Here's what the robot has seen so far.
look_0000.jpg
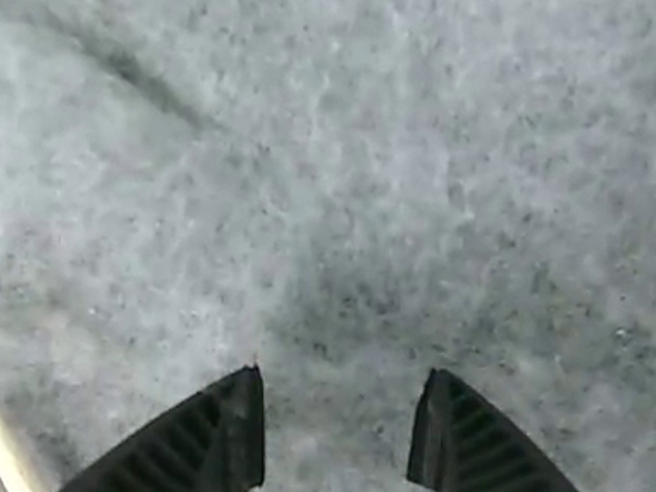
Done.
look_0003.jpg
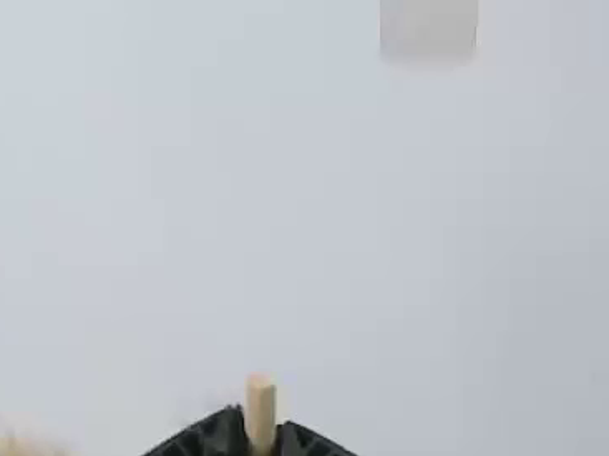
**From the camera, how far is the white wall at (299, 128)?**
About 19.3 inches from the camera.

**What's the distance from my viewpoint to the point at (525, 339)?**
Estimated at 19.4 inches.

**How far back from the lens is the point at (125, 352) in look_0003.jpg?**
It's 21.5 inches away.

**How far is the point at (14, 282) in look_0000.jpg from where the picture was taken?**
Roughly 5.0 inches from the viewpoint.

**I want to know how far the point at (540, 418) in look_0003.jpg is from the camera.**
Maybe 19.7 inches.

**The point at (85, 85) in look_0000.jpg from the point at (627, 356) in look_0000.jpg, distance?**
About 4.0 inches, straight-line.

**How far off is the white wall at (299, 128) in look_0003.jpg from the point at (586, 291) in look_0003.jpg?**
Roughly 8.2 inches.

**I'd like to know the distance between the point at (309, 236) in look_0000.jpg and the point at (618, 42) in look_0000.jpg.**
That's roughly 2.3 inches.

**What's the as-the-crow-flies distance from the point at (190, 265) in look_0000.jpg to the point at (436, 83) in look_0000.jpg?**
I get 1.9 inches.

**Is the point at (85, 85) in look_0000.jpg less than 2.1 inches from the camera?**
nope

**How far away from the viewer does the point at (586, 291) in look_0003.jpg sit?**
18.8 inches from the camera.

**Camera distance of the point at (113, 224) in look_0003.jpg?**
I'd say 20.7 inches.

